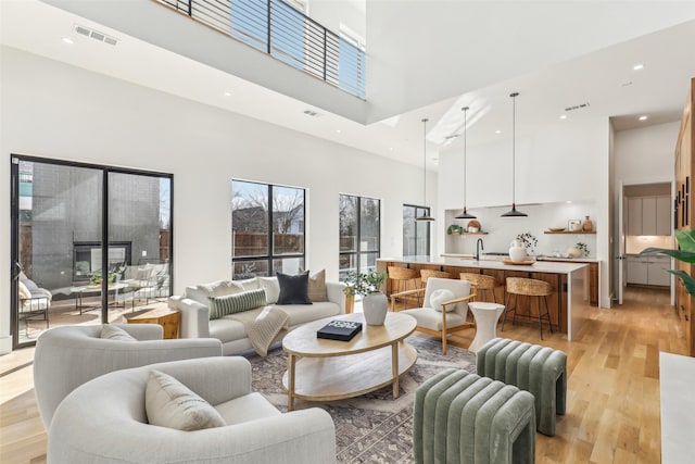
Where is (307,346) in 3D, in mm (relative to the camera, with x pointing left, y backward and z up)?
(316, -2693, -909)

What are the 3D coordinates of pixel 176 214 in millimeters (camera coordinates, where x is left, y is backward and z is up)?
(2526, -4988, 257)

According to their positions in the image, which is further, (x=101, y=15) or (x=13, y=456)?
(x=101, y=15)

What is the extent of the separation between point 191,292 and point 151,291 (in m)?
1.43

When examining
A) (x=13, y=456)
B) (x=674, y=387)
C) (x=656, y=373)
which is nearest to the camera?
(x=674, y=387)

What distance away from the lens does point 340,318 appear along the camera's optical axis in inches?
134

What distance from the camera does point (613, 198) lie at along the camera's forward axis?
6559 millimetres

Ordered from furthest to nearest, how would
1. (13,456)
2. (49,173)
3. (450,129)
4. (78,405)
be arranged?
(450,129) > (49,173) > (13,456) > (78,405)

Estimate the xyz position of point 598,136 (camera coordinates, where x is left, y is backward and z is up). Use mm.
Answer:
(-4533, -6090, 1723)

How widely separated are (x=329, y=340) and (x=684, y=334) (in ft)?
15.6

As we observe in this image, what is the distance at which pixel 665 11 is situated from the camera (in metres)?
3.37

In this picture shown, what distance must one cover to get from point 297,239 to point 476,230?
4400mm

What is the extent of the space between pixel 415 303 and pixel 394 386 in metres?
3.32

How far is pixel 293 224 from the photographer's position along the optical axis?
6703mm

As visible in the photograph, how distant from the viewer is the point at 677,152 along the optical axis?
5688mm

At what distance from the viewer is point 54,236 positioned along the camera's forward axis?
407 centimetres

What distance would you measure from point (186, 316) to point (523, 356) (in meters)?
3.07

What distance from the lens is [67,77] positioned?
405 centimetres

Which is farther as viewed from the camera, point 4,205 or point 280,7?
point 280,7

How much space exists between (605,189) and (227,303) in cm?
658

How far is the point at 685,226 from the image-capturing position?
155 inches

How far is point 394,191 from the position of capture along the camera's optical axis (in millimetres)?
8883

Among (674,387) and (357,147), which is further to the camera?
(357,147)
